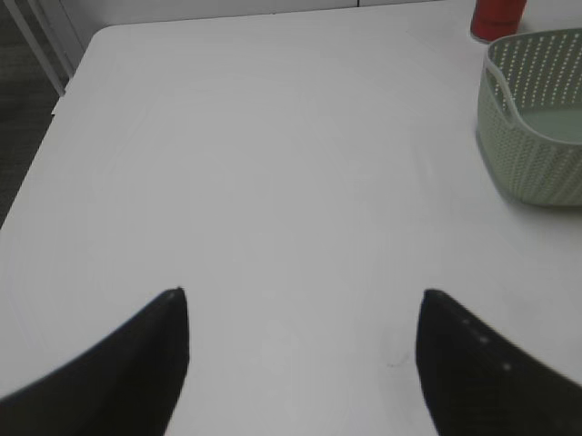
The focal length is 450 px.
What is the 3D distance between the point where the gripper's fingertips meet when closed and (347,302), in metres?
0.256

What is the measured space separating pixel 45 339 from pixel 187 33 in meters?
0.456

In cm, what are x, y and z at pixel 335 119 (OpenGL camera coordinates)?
(5.1, 9.7, -51.6)

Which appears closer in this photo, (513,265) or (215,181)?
(513,265)

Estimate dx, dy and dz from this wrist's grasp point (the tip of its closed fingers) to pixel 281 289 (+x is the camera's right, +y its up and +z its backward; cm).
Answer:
(-1.0, -4.1, -25.9)

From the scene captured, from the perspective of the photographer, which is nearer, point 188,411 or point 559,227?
point 188,411

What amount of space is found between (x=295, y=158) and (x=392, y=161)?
0.335 feet

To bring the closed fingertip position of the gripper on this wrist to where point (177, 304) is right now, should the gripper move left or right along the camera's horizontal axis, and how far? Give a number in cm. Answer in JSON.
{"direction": "left", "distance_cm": 3.0}

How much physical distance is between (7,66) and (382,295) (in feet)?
7.138

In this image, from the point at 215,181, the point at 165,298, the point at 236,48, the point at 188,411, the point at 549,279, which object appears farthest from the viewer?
the point at 236,48

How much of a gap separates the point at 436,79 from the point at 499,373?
0.530 metres

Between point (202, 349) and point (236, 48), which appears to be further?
point (236, 48)

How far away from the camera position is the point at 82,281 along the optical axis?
1.290 feet

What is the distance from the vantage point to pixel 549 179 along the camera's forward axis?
37.6 centimetres

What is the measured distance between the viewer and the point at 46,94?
1.838 meters

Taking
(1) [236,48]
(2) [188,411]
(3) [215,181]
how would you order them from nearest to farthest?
(2) [188,411] → (3) [215,181] → (1) [236,48]

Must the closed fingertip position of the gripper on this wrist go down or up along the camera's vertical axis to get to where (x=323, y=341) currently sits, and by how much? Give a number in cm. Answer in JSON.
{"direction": "down", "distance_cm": 7.6}

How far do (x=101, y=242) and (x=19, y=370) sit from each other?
0.122m

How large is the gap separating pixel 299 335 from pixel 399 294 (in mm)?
89

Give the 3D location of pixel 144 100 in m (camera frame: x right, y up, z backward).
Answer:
(-0.180, 0.126, -0.551)

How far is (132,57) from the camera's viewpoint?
611 mm

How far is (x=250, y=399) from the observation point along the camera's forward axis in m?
0.325

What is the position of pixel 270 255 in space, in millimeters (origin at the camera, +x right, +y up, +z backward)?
(-18, -47, -401)

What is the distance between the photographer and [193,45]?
62.5 centimetres

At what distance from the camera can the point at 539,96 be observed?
0.487m

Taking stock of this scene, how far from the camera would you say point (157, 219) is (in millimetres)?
433

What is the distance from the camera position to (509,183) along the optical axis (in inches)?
15.90
